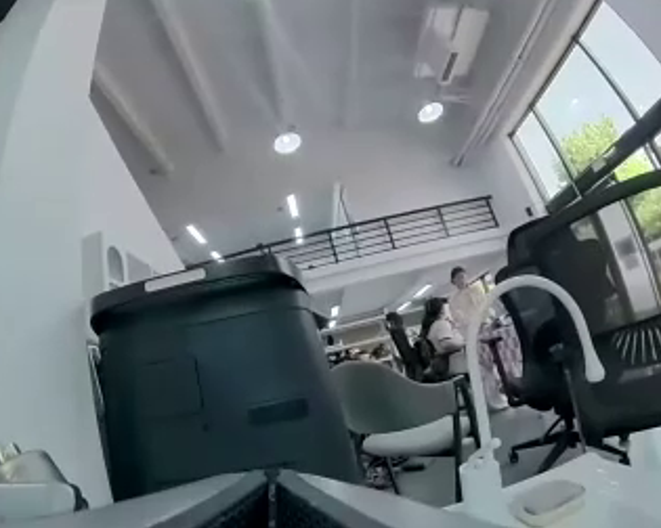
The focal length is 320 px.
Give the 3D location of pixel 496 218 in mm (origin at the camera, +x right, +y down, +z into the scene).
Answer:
(3637, -1059, 6885)

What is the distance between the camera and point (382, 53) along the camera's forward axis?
5203 mm

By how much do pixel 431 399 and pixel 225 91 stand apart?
6128 mm

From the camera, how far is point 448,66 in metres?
4.682

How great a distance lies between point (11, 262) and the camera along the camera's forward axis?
366 mm

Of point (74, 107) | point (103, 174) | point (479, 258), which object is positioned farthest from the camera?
point (479, 258)

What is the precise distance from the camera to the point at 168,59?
4.686 m

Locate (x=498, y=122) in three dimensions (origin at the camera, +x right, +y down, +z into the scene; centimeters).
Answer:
(328.2, -280.4, 594.2)

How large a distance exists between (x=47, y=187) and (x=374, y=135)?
22.323 feet

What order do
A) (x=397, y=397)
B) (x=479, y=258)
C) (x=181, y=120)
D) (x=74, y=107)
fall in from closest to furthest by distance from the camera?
(x=74, y=107) < (x=397, y=397) < (x=181, y=120) < (x=479, y=258)

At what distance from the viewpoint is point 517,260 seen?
1287 mm

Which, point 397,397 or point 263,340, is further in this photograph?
point 397,397

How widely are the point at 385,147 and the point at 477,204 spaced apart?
7.592 ft

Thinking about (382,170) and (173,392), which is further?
(382,170)

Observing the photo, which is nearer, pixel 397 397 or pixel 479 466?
pixel 479 466

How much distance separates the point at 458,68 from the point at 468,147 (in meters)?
1.876

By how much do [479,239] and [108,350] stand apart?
22.755 feet

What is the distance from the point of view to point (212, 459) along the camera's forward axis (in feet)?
1.632

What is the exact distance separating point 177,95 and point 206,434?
250.50 inches

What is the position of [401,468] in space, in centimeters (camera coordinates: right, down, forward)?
(49.8, 127.0, 176.4)

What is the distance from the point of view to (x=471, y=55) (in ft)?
15.968

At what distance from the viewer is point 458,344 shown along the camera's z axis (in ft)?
8.855

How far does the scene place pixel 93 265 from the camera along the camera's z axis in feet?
5.237
